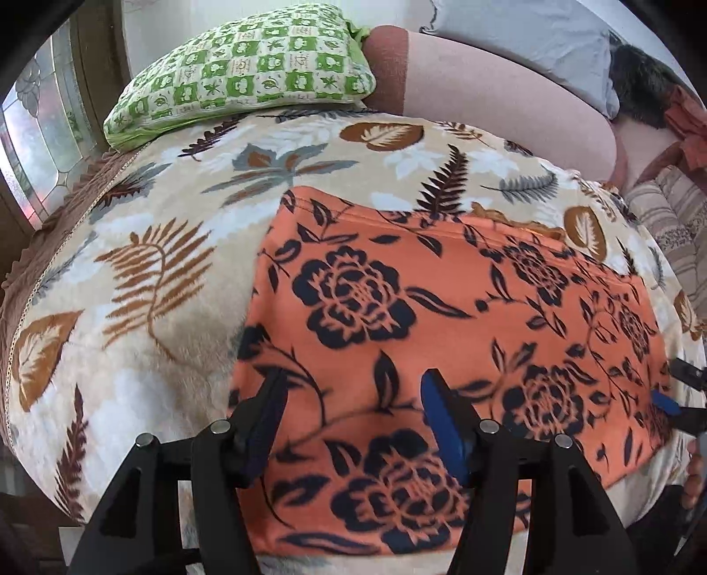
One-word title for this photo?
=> Bedding
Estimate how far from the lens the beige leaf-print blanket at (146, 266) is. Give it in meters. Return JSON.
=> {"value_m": 0.197}
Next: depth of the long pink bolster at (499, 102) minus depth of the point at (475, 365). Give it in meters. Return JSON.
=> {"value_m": 0.253}
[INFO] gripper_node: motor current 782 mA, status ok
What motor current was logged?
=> 782 mA
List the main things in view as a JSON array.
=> ["orange floral cloth", "leaf-print blanket", "green and white pillow", "pink bolster", "grey pillow", "leaded glass pane", "black gripper jaws"]
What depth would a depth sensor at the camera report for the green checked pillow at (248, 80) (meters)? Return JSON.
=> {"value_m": 0.300}
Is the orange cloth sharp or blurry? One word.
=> Sharp
